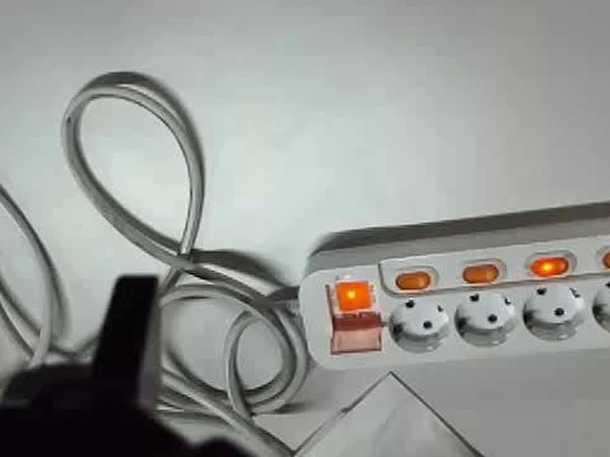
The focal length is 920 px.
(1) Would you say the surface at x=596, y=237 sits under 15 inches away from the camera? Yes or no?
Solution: no
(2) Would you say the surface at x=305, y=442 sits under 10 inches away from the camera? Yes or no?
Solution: no
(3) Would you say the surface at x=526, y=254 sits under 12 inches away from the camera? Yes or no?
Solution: no
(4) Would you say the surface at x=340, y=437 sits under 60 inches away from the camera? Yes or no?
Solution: yes
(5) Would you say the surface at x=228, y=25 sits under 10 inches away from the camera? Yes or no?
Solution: no
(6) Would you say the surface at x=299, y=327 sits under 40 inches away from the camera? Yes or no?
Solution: yes
